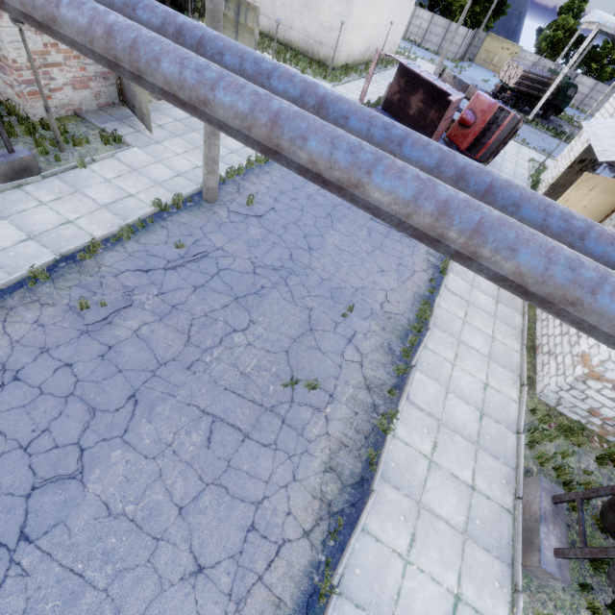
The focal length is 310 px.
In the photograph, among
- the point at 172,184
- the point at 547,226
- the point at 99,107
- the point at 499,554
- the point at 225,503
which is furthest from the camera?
the point at 99,107

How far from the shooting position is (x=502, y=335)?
33.3 feet

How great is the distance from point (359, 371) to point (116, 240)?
7406mm

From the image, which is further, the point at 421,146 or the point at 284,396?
the point at 284,396

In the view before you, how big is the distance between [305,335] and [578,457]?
304 inches

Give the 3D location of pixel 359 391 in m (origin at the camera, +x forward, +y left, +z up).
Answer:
(7.49, -1.28, -2.05)

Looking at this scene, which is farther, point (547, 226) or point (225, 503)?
point (225, 503)

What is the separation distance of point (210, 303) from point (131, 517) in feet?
15.1

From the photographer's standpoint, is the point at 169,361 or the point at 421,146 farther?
the point at 169,361

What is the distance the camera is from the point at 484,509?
6.52m

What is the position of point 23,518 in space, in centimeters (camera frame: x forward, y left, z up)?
(466, 430, -319)

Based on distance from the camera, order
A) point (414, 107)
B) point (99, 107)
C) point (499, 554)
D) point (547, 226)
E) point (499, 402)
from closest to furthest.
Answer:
point (547, 226) → point (499, 554) → point (499, 402) → point (99, 107) → point (414, 107)

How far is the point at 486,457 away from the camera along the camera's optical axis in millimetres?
7277

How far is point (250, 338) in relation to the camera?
7.61 meters

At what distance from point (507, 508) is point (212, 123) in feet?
29.5

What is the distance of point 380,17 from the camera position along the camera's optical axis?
26.9 metres

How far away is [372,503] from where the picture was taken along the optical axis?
19.4ft

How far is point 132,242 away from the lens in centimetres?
851

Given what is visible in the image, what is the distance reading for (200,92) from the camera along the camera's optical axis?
127 inches

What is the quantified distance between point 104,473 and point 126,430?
28.8 inches

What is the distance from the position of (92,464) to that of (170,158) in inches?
411

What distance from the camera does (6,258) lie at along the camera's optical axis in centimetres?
722

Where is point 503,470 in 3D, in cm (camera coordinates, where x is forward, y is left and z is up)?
(719, -457, -381)
